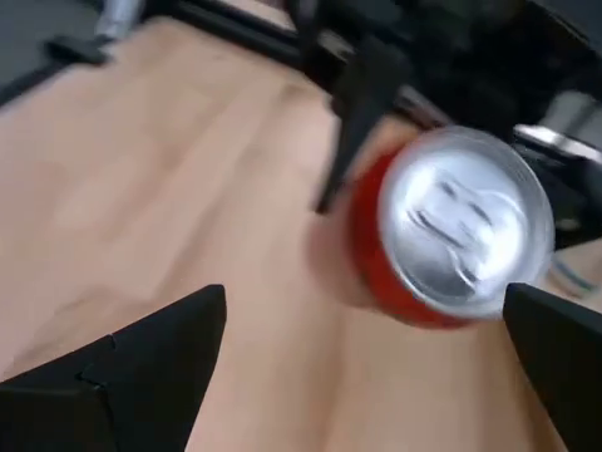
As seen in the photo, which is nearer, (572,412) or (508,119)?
(572,412)

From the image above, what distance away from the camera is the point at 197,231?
0.337m

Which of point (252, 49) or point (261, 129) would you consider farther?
point (252, 49)

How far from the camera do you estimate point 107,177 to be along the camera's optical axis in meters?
0.349

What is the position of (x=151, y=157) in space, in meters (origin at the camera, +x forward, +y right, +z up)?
(0.379, -0.135, 0.062)

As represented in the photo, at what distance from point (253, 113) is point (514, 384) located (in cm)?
38.0

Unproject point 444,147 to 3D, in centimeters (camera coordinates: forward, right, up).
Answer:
(12.0, 4.4, 2.4)

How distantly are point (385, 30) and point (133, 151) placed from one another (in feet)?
0.892

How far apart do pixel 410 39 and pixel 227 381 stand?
0.740 ft

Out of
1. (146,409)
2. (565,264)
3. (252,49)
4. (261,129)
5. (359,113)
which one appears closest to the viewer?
(146,409)

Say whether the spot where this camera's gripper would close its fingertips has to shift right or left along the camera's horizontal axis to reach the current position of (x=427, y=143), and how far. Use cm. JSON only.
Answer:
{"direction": "right", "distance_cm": 1.9}

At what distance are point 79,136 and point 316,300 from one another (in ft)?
0.835

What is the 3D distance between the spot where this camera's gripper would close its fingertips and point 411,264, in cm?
1.9

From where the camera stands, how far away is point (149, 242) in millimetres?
317

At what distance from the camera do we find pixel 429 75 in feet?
0.654

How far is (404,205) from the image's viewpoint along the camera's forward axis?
4.69 inches

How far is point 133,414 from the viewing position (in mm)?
68

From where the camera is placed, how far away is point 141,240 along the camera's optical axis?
0.316m

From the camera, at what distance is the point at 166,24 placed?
0.556 meters

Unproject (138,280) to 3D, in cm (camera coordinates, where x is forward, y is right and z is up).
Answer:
(29.3, -11.3, -3.8)

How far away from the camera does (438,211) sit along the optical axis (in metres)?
0.120

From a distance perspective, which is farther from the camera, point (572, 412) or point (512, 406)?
point (512, 406)

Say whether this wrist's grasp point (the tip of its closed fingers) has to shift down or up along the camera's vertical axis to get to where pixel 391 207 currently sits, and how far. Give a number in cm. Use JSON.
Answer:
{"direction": "up", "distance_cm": 2.4}

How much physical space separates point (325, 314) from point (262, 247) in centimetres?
7.7

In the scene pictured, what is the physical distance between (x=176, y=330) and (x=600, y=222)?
208 mm

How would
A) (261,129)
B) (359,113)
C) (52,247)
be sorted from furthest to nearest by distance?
(261,129), (52,247), (359,113)

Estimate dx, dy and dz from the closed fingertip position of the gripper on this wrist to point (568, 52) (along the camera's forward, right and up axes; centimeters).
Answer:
(5.2, 9.3, 9.2)
